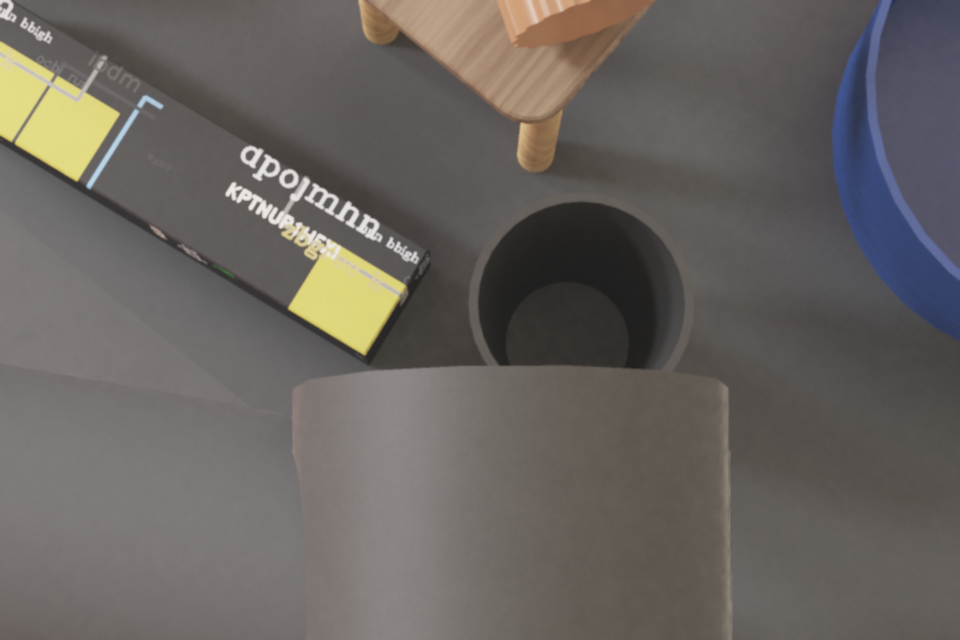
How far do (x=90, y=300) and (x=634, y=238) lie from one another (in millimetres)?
216

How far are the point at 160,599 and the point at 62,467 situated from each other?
0.032m

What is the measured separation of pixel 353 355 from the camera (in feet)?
3.014

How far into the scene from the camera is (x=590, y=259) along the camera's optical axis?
88.9 centimetres

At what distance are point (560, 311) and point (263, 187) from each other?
12.0 cm

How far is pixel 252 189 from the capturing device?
0.894 metres

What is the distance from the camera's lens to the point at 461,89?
0.938 m

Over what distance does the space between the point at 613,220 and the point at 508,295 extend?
73 mm

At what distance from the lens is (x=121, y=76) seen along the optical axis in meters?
0.899

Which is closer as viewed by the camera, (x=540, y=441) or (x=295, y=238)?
(x=540, y=441)

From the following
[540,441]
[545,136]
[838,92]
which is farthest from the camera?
[838,92]

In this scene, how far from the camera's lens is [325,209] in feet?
2.931

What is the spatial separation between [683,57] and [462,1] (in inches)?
5.99

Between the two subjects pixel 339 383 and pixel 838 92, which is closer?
pixel 339 383

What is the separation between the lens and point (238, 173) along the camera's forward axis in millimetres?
895

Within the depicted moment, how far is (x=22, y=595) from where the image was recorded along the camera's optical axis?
16.90 inches

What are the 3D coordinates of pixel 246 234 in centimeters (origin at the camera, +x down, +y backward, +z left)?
(-3.0, -89.2, 8.3)

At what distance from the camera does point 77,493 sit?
426 millimetres

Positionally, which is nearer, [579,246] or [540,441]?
[540,441]

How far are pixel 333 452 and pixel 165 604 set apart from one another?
0.137ft

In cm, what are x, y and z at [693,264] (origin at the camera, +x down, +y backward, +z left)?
(-2.1, -93.1, -7.9)

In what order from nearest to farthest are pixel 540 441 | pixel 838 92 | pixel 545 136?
pixel 540 441 → pixel 545 136 → pixel 838 92

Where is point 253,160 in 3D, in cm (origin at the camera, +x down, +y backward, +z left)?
(-5.7, -89.5, 8.1)
